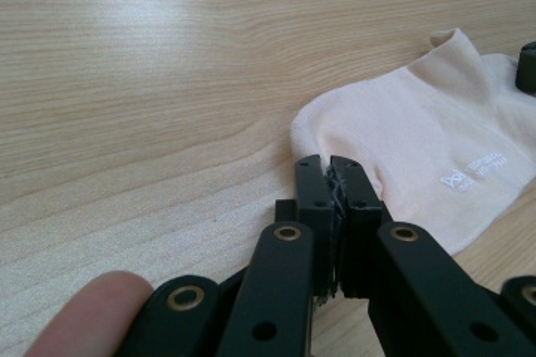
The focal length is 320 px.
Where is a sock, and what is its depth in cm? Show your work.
Location: (451, 137)
Endpoints: (383, 74), (499, 213)
Size in the image = √((499 - 383)² + (213 - 74)²) = 181 px
Real size ≈ 8.2 cm
Depth = focal length · real size / size in the image = 320 · 8.2 / 181 = 14.5 cm
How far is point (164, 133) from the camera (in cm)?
11.1
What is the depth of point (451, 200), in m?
0.128
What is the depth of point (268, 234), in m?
0.072
